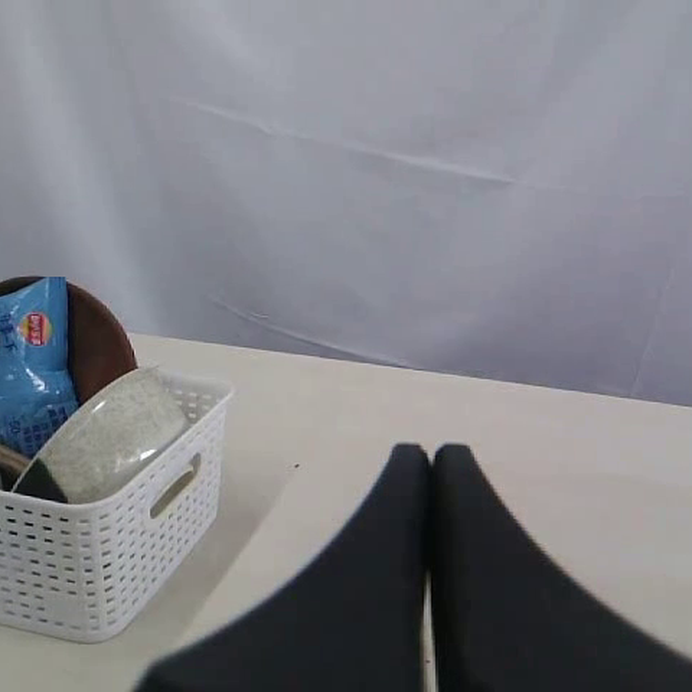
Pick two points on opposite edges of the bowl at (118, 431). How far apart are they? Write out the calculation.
Real size ≈ 4.4 cm
Opposite edges: (72, 416), (130, 479)
Size in pixels = √((130 - 72)² + (479 - 416)²) = 86 px
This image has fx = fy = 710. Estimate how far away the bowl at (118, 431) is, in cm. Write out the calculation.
Depth = focal length × real size / size in pixels = 710 × 4.4 / 86 = 36.3 cm
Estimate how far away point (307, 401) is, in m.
0.61
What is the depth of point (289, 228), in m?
0.89
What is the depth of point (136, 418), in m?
0.39
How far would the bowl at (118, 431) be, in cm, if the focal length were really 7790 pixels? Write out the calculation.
Depth = focal length × real size / size in pixels = 7790 × 4.4 / 86 = 398.6 cm
